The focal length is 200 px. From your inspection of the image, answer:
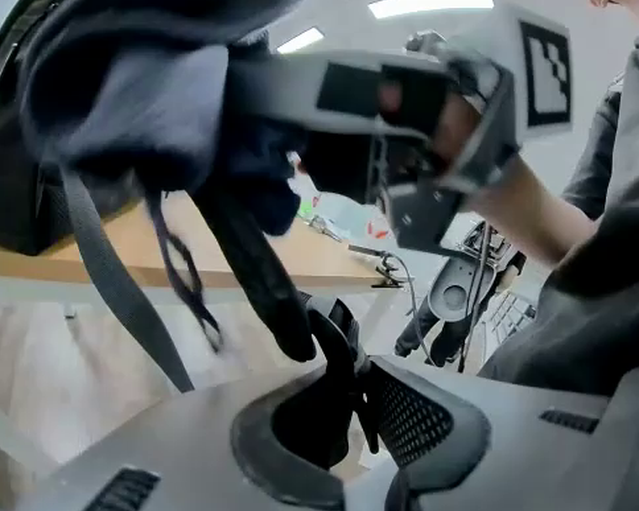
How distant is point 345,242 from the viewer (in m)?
0.71

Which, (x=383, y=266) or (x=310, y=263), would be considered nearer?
(x=310, y=263)

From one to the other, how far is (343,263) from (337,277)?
4.08 inches

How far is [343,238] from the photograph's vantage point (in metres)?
0.75

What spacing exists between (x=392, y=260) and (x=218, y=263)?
1.541ft

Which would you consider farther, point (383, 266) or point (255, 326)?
point (255, 326)

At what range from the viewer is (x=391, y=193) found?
0.363 feet

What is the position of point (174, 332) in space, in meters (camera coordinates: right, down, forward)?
(-0.787, 0.399, 0.946)

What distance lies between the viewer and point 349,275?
1.378ft

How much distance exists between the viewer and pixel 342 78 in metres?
0.07

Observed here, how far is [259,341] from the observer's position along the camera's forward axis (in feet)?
3.81

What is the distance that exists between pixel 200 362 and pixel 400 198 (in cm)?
112.9

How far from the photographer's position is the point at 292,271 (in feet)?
1.05

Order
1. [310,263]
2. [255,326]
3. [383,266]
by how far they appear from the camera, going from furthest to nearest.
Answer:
1. [255,326]
2. [383,266]
3. [310,263]

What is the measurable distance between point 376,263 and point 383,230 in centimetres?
11.7

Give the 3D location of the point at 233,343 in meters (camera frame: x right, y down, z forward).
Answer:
(-0.501, 0.493, 1.061)

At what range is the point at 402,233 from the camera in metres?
0.12
